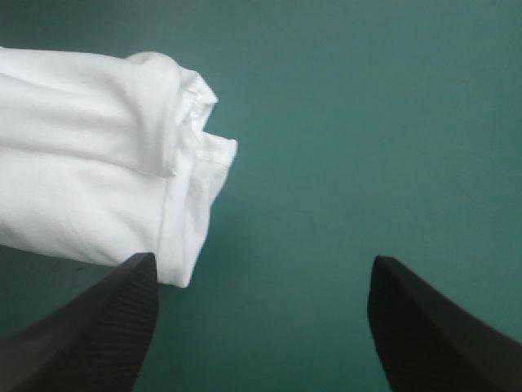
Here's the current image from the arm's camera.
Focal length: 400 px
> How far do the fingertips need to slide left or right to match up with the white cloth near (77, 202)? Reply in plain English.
The side-to-side move that centers the gripper on the white cloth near (77, 202) is 10.5 cm left.
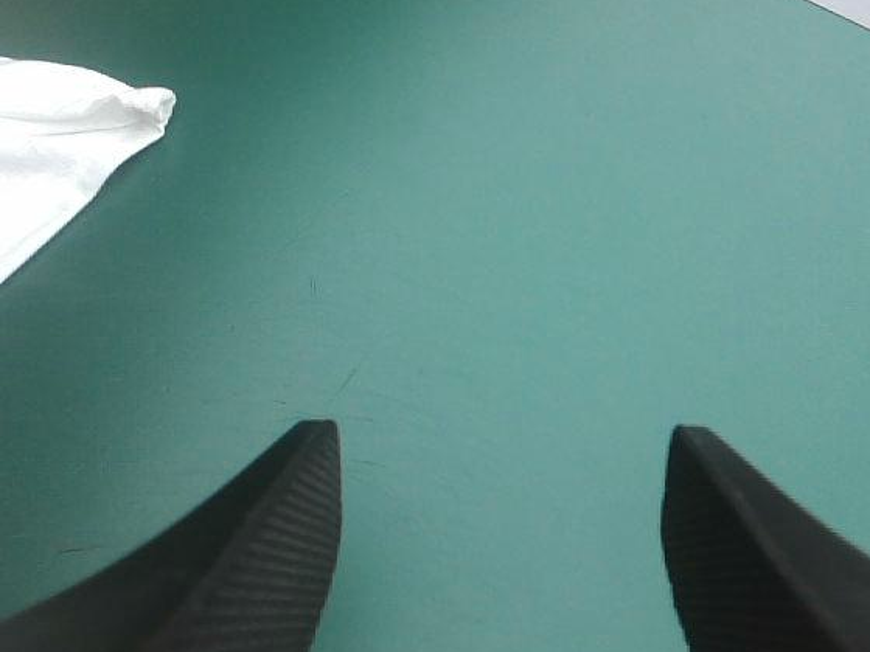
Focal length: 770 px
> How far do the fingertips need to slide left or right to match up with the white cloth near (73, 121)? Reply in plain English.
The side-to-side move that centers the gripper on the white cloth near (73, 121) is 22.7 cm left.
